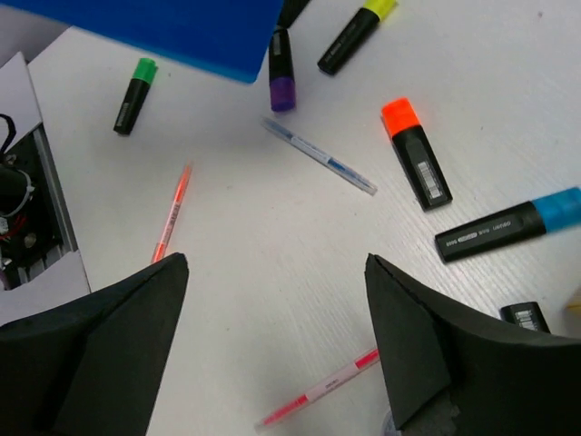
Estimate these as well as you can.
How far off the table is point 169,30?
15.7 centimetres
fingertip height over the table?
17.1 centimetres
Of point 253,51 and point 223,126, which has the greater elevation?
point 253,51
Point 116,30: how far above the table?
17.1 centimetres
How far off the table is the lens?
30.7 centimetres
